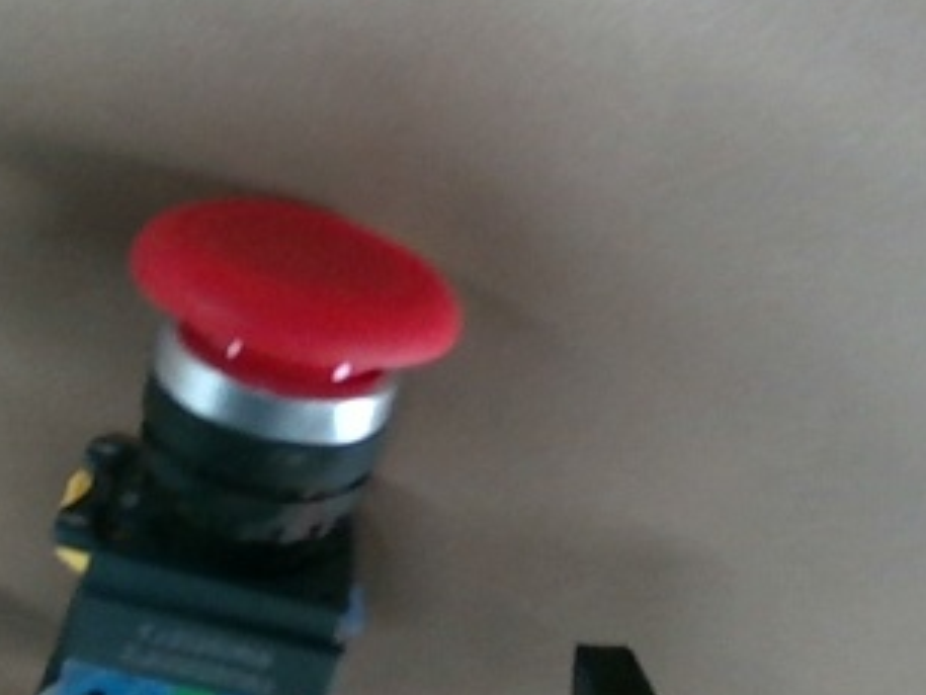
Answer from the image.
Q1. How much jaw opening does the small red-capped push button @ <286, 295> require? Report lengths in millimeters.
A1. 37

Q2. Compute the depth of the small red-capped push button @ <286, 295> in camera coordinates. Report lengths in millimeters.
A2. 135

